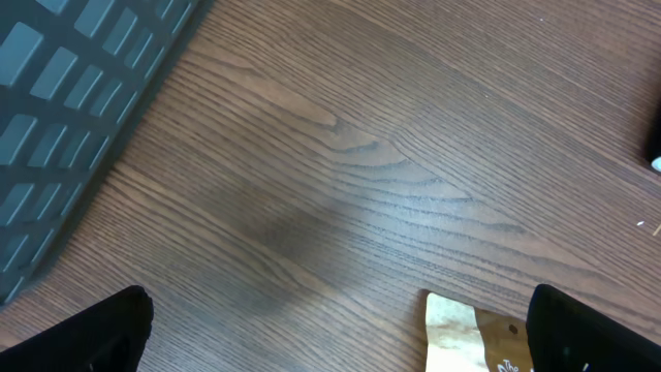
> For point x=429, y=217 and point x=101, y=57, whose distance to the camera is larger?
Point x=429, y=217.
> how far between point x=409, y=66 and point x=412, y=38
Approx. 2.5 cm.
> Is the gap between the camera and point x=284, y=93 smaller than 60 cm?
Yep.
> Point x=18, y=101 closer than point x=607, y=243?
Yep.
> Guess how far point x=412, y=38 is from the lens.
Approx. 29.0 cm.
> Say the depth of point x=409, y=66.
Approx. 28.9 cm.
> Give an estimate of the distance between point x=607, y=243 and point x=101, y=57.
Approx. 40.6 cm.
